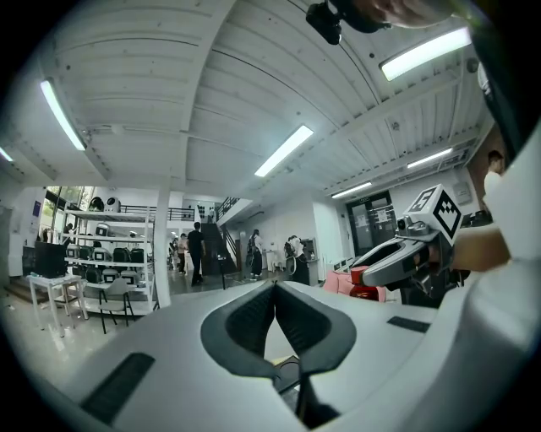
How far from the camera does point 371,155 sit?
2.343 meters

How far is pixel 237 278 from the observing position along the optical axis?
12.039ft

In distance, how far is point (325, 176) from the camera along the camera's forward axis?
3315 mm

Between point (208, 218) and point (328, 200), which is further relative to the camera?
point (208, 218)

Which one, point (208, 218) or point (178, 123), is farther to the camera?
point (208, 218)

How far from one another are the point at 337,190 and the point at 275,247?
296.2cm

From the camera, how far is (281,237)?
4.537m

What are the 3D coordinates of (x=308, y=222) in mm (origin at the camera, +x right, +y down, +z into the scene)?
(1069, 158, 3804)

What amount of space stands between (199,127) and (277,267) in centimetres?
460.1

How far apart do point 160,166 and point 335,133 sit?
3.373 meters

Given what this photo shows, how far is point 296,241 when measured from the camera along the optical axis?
3.424 meters

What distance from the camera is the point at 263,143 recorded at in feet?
6.470

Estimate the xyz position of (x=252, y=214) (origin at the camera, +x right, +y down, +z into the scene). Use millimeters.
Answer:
(-917, -104, 5438)

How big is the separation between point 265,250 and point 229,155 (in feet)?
12.762

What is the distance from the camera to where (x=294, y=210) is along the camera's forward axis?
4208mm

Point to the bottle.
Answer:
[365,288]

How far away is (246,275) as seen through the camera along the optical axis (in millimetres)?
4037

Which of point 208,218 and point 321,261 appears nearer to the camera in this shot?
point 321,261
